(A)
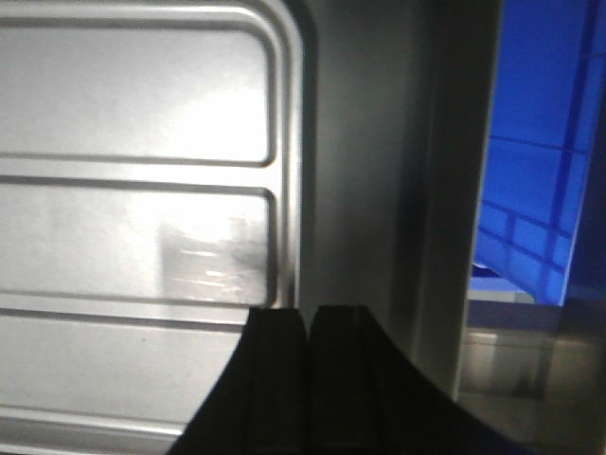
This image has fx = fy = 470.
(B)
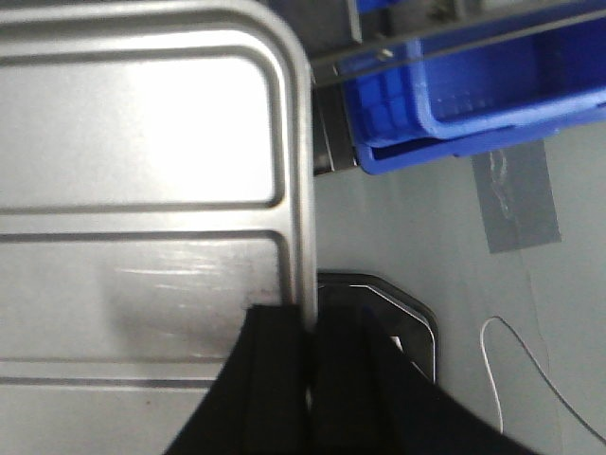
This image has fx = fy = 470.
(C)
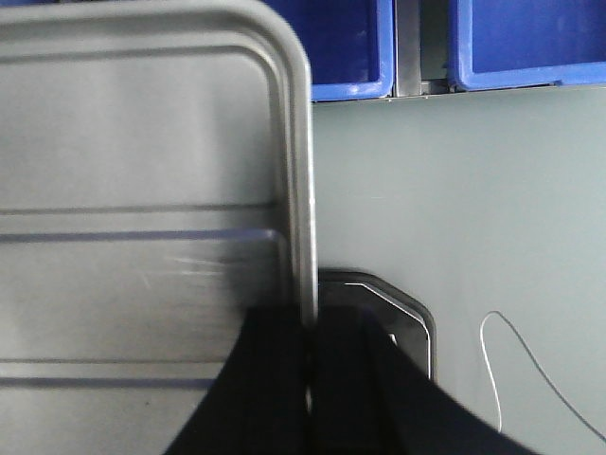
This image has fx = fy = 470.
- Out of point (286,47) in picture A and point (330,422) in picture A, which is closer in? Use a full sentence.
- Comparing how far point (286,47) in picture A and point (330,422) in picture A are from the camera, the nearer is point (330,422) in picture A.
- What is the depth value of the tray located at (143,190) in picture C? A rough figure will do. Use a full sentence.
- Measured from the camera, the tray located at (143,190) in picture C is 124mm away.
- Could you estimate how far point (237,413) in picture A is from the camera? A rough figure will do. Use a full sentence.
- Point (237,413) in picture A has a depth from the camera of 75mm.
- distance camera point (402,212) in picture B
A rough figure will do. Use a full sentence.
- From where the picture was taken, point (402,212) in picture B is about 1036mm away.
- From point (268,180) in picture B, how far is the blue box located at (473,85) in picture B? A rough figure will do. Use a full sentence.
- The distance of point (268,180) in picture B from the blue box located at (473,85) in picture B is about 706mm.
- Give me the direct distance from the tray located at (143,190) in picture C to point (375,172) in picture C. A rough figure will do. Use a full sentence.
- In the real scene, the tray located at (143,190) in picture C and point (375,172) in picture C are separated by 858mm, point to point.
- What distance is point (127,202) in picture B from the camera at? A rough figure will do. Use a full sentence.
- The image puts point (127,202) in picture B at a depth of 128mm.
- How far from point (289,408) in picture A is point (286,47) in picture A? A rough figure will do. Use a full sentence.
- distance from point (286,47) in picture A to point (289,408) in picture A is roughly 93mm
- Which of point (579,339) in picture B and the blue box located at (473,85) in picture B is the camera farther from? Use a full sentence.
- Between point (579,339) in picture B and the blue box located at (473,85) in picture B, the object deeper in the scene is point (579,339) in picture B.
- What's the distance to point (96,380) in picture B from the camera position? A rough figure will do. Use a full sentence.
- The estimated depth of point (96,380) in picture B from the camera is 142mm.
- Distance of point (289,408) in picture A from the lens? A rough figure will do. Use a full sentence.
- From where the picture was taken, point (289,408) in picture A is about 76mm away.
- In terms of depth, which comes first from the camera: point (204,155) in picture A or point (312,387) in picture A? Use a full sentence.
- Of point (204,155) in picture A and point (312,387) in picture A, the lower depth value goes to point (312,387) in picture A.
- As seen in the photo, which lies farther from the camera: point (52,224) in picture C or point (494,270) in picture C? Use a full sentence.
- Comparing point (52,224) in picture C with point (494,270) in picture C, the object at greater depth is point (494,270) in picture C.
